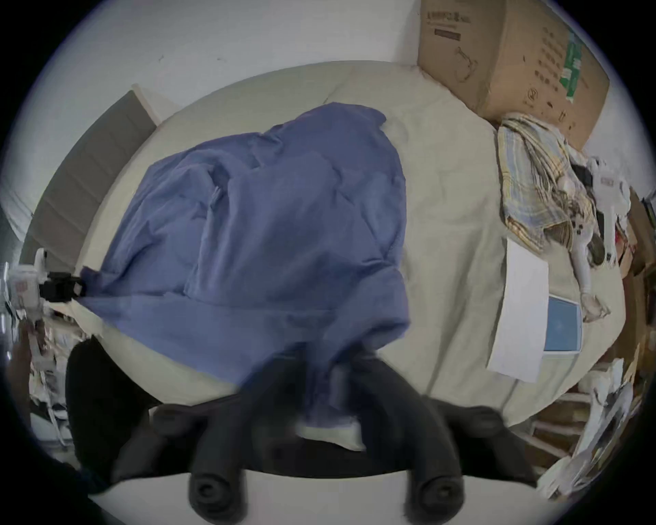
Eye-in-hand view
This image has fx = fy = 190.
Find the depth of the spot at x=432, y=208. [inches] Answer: 7.8
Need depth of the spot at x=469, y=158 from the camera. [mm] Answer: 226
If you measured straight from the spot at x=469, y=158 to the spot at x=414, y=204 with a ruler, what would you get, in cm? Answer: 16.3
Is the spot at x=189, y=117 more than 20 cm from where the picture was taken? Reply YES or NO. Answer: YES
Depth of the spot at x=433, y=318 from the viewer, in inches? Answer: 6.0
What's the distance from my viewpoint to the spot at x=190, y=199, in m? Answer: 0.233
